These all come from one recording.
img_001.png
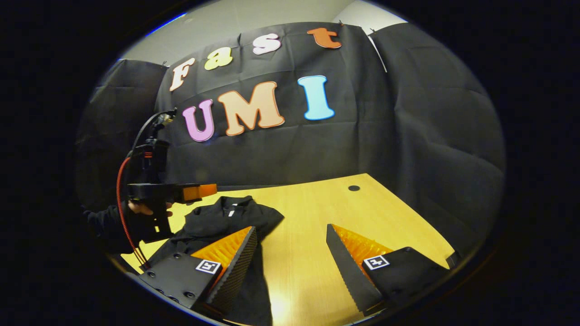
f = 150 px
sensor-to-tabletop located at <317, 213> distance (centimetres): 48.6
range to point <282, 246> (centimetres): 35.7
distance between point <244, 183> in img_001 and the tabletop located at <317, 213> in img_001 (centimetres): 60.4
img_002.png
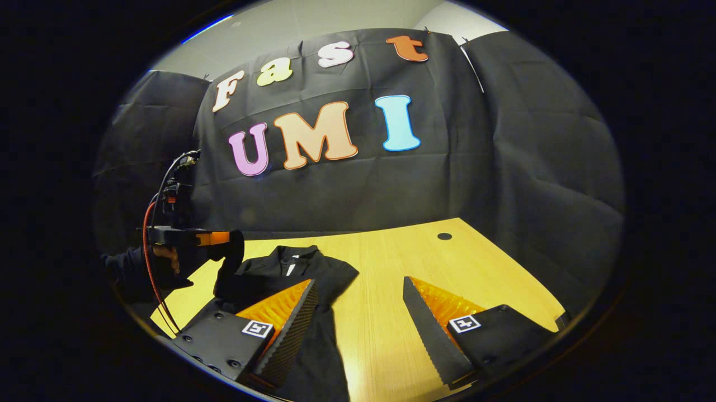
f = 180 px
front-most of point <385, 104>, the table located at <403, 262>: table located at <403, 262>
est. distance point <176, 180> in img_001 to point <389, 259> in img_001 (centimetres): 139.0
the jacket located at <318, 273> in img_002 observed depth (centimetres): 49.6
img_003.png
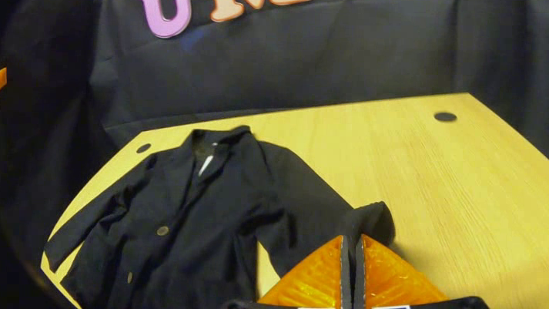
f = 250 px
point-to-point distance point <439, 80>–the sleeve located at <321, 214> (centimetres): 62.3
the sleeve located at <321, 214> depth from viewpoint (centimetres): 31.3
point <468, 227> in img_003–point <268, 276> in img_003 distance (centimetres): 23.8
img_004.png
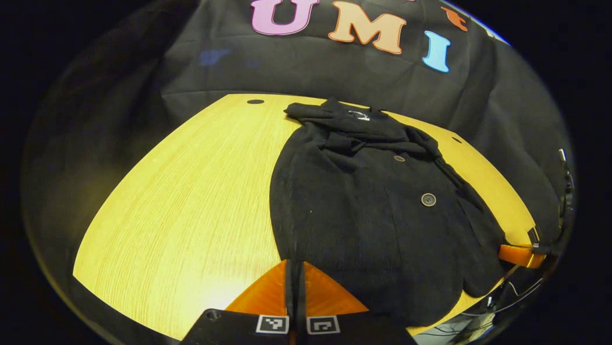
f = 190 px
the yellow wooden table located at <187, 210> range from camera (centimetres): 16.2
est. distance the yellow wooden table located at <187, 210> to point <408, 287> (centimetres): 23.5
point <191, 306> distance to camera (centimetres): 8.3
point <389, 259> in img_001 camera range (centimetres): 6.3
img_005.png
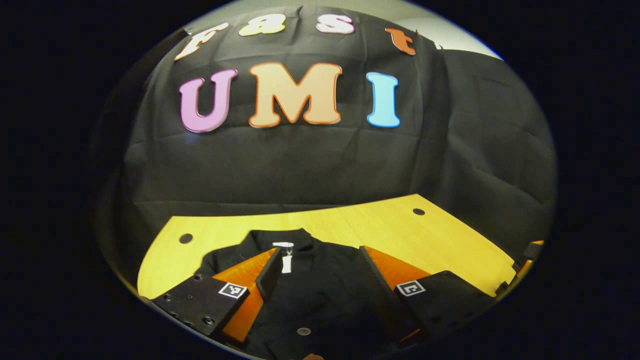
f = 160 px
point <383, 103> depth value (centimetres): 52.7
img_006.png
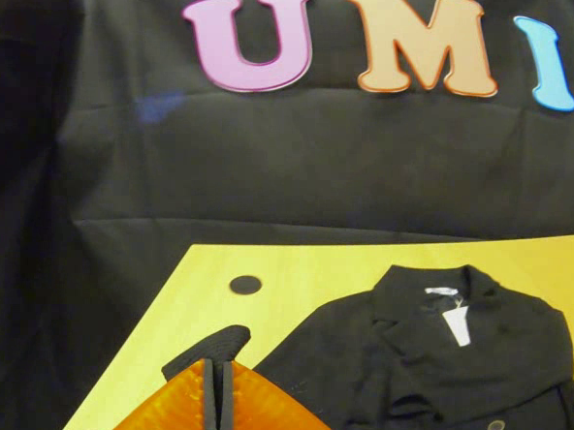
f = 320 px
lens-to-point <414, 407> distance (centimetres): 20.4
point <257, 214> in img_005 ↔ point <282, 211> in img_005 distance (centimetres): 11.0
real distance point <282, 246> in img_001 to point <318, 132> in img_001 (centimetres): 65.6
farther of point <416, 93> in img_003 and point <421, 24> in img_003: point <416, 93> in img_003
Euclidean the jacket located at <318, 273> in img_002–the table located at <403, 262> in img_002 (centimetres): 24.0
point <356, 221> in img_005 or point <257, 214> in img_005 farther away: point <257, 214> in img_005
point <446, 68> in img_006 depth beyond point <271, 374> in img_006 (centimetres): 23.5
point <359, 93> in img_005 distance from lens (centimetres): 50.3
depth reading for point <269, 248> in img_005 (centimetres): 32.8
